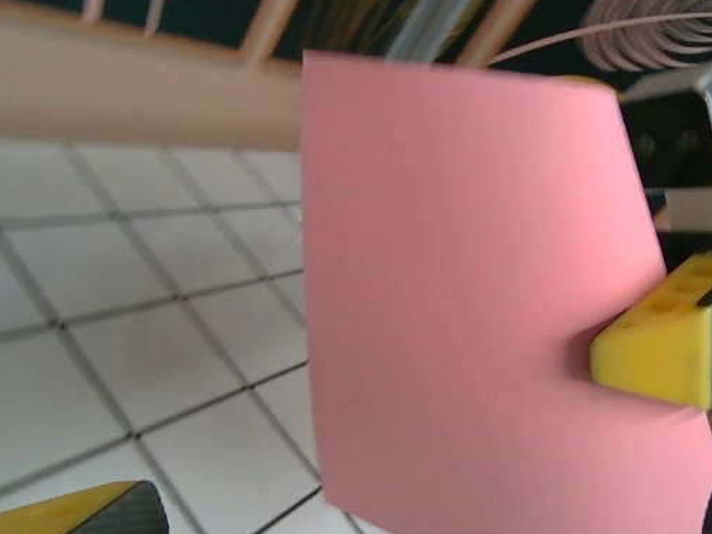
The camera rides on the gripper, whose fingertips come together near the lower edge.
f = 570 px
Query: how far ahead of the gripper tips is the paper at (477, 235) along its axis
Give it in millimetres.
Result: Approx. 101 millimetres
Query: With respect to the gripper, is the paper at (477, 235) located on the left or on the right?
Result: Right
